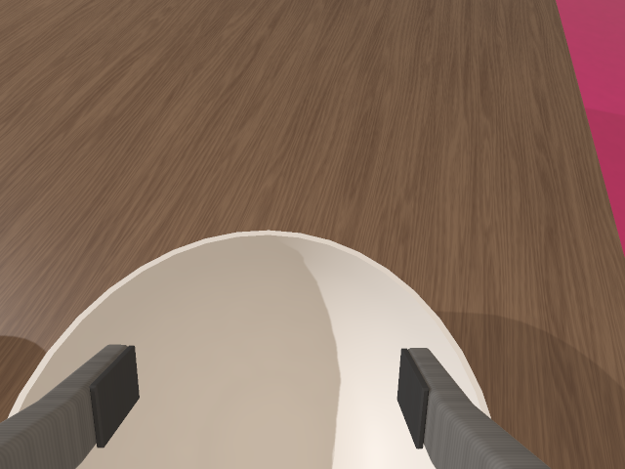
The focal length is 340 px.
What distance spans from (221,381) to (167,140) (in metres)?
0.232

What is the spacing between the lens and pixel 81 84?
0.364 meters

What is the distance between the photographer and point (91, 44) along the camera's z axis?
405mm

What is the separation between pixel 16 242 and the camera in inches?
10.19

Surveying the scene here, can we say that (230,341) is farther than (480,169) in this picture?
No

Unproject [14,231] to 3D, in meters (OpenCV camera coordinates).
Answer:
(-0.235, -0.003, 0.264)

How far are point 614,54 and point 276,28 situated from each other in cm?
227.9

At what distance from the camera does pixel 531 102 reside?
0.381 metres

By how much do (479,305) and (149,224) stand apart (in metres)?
0.263

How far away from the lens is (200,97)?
361mm

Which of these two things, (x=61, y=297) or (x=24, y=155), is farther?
(x=24, y=155)

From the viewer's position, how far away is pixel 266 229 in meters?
0.275

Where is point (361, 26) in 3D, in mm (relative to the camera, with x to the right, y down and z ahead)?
(67, -280, 454)

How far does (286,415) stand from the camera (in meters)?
0.200

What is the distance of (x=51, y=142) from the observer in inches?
12.47

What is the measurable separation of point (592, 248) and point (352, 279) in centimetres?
22.8

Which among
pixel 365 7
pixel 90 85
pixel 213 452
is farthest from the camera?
pixel 365 7

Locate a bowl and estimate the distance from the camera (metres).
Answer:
(259, 358), 0.215 metres
